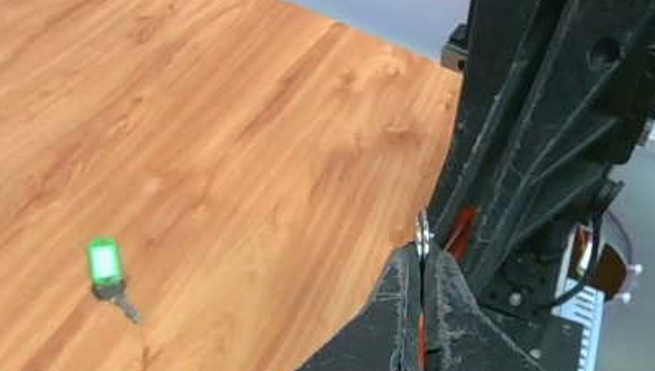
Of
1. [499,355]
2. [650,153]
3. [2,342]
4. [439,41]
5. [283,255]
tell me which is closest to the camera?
[499,355]

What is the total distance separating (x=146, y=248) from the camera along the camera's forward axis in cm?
61.8

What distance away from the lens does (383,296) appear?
0.374 ft

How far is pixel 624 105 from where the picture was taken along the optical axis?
205mm

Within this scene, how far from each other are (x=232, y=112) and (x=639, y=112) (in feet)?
1.889

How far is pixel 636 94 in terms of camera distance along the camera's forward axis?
0.208m

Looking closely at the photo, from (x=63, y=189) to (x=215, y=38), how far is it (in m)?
0.273

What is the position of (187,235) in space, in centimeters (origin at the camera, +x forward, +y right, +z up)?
(63.4, -11.8, -4.3)

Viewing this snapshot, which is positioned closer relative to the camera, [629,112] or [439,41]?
[629,112]

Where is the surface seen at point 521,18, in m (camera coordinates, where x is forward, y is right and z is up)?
(0.187, 0.053, 0.045)

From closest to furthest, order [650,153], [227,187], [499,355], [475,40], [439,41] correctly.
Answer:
[499,355], [475,40], [227,187], [650,153], [439,41]

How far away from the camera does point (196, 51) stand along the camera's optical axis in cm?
81.0

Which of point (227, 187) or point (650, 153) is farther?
point (650, 153)

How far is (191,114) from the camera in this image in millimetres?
741

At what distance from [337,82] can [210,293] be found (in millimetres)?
317

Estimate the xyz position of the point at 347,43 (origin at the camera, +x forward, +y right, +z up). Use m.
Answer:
(0.875, 0.026, 0.174)

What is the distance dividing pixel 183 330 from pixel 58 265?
0.115 m

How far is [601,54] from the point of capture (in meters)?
0.182

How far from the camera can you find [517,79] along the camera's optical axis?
7.52 inches

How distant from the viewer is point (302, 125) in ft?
2.480

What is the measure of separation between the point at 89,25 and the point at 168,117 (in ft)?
0.542

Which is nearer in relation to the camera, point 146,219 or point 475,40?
point 475,40

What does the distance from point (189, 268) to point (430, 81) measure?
1.278 feet
